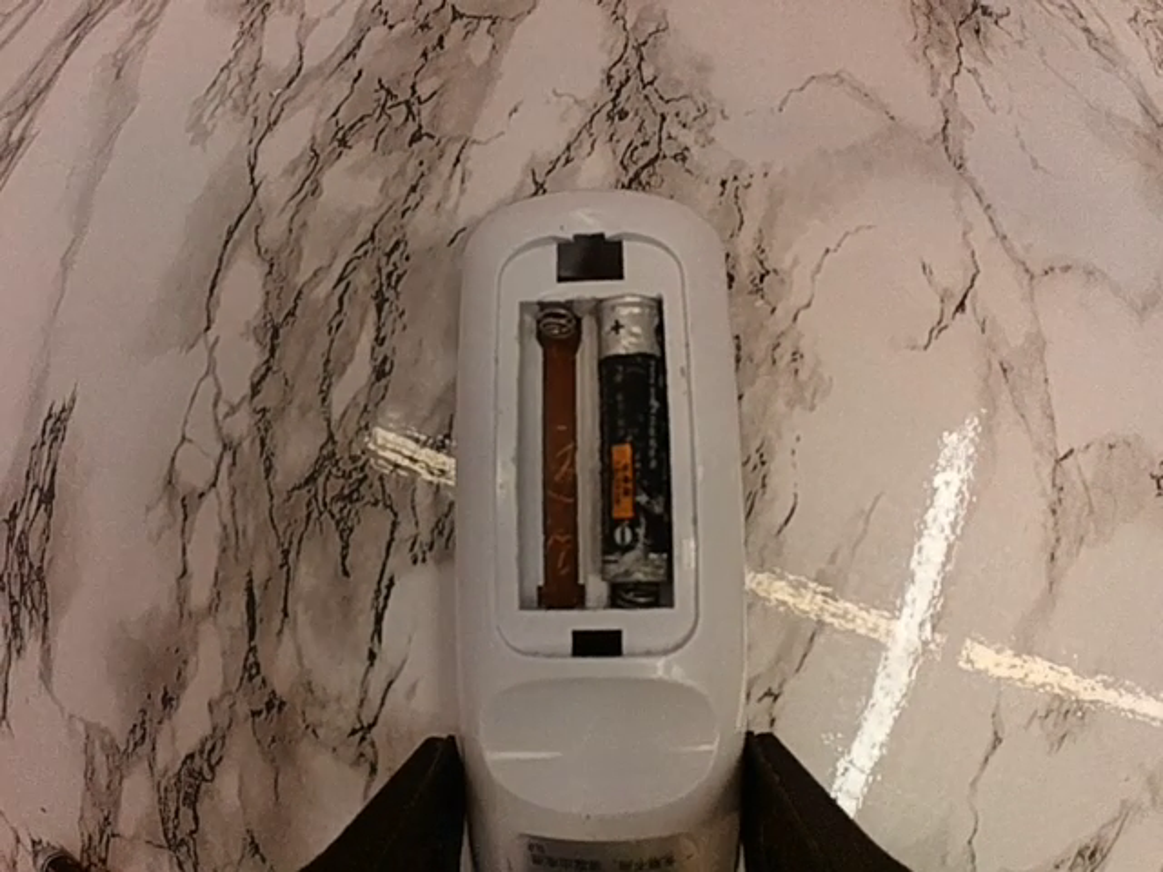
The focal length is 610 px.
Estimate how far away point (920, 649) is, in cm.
9.7
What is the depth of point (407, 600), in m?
0.103
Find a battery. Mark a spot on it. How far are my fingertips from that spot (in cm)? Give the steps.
Where the fingertips would meet: at (599, 767), depth ≈ 9.3 cm
Battery: at (631, 364), depth ≈ 8.8 cm
Ahead = object depth − fingertip depth = 8.8 − 9.3 = -0.5 cm
Right of the fingertips ≈ 0.4 cm
Down from the fingertips ≈ -6.5 cm
Straight-line distance = √(ahead² + right² + down²) = √((-0.5)² + 0.4² + (-6.5)²) = 6.5 cm
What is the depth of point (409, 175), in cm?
11.8
